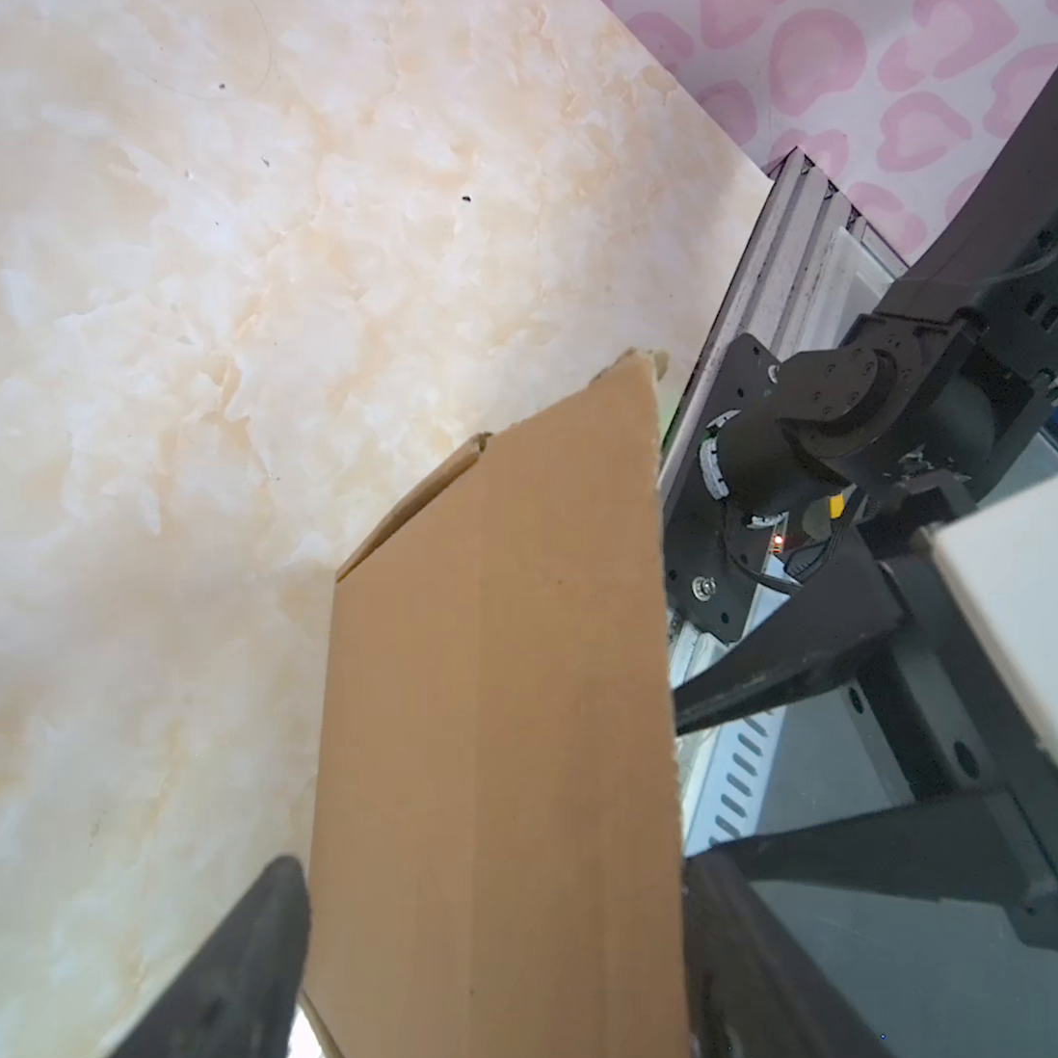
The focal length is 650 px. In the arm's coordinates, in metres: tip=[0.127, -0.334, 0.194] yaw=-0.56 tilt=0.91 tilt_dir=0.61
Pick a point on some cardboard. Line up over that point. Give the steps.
Cardboard: at (496, 974)
Going straight down, the gripper lands at: (288, 814)
Error right in the picture ≈ 0.011 m
Error up in the picture ≈ -0.017 m
Picture right, in the arm's axes = (cos(yaw), sin(yaw)) = (cos(-0.56), sin(-0.56)) = (0.847, -0.531)
Picture up, in the arm's axes = (-sin(yaw), cos(yaw)) = (0.531, 0.847)
Move = error right × picture right + error up × picture up = 0.011 × (0.847, -0.531) + (-0.017) × (0.531, 0.847) = (0.000, -0.020) m
Goal = tip + move = (0.127, -0.334) + (0.000, -0.020) = (0.127, -0.354) m
Distance to move = √(0.000² + (-0.020)²) = 0.02000 m
Already lined up (within 0.02 m)? 0.02000 ≥ 0.02, so no
